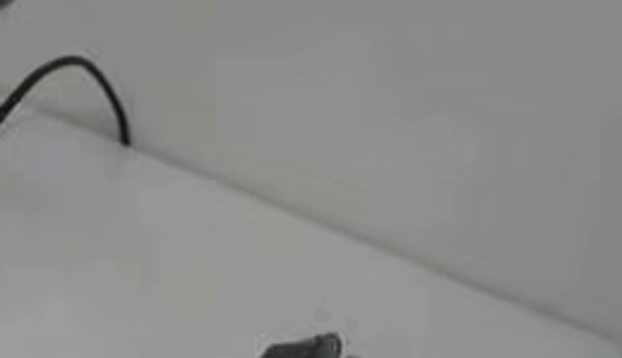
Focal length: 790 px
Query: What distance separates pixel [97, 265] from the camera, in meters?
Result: Close to 0.480 meters.
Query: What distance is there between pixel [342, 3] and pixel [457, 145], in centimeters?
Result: ~12.9 centimeters
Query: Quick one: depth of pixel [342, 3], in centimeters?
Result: The depth is 55.7 centimeters.
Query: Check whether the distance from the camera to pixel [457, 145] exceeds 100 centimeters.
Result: Nope.
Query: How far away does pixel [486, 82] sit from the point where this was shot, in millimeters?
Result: Around 518 millimeters.
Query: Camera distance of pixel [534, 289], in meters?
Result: About 0.534 meters.
